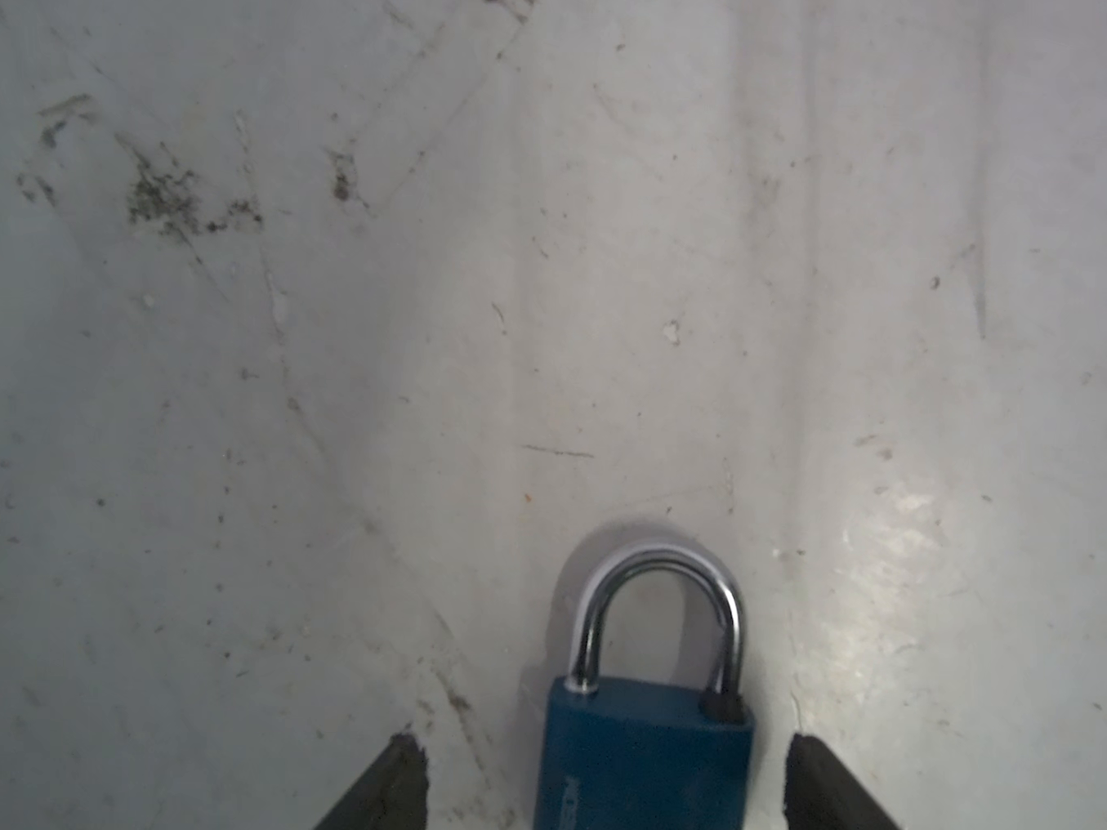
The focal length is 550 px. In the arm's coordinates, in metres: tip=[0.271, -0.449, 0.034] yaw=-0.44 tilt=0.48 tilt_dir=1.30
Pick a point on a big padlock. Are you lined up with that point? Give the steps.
Big padlock: pixel (644, 775)
Going straight down, the gripper lands at: (607, 770)
Error right in the picture ≈ 0.007 m
Error up in the picture ≈ -0.001 m
Picture right, in the arm's axes = (cos(yaw), sin(yaw)) = (cos(-0.44), sin(-0.44)) = (0.905, -0.426)
Picture up, in the arm's axes = (-sin(yaw), cos(yaw)) = (0.426, 0.905)
Move = error right · picture right + error up · picture up = 0.007 · (0.905, -0.426) + (-0.001) · (0.426, 0.905) = (0.006, -0.004) m
New position = tip + move = (0.271, -0.449) + (0.006, -0.004) = (0.277, -0.453) m
Distance to move = √(0.006² + (-0.004)²) = 0.007 m
Lined up (within 0.02 m)? 0.007 < 0.02, so yes
